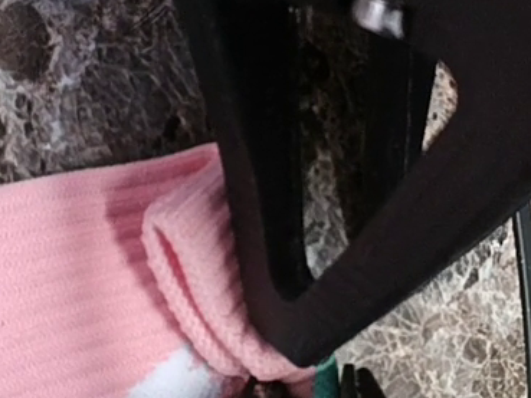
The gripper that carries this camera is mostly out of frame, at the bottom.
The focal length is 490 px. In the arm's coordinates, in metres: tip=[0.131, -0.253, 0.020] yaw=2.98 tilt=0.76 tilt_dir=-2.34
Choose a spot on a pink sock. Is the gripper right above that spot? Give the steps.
Pink sock: at (10, 301)
Where the gripper would land: (312, 389)
Error right in the picture ≈ -0.057 m
Error up in the picture ≈ 0.021 m
Picture right, in the arm's axes = (cos(yaw), sin(yaw)) = (cos(2.98), sin(2.98)) = (-0.987, 0.161)
Picture up, in the arm's axes = (-sin(yaw), cos(yaw)) = (-0.161, -0.987)
Move = error right × picture right + error up × picture up = -0.057 × (-0.987, 0.161) + 0.021 × (-0.161, -0.987) = (0.053, -0.030) m
New position = tip + move = (0.131, -0.253) + (0.053, -0.030) = (0.184, -0.283) m
Distance to move = √(0.053² + (-0.030)²) = 0.061 m
Lined up (within 0.02 m)? 0.061 ≥ 0.02, so no
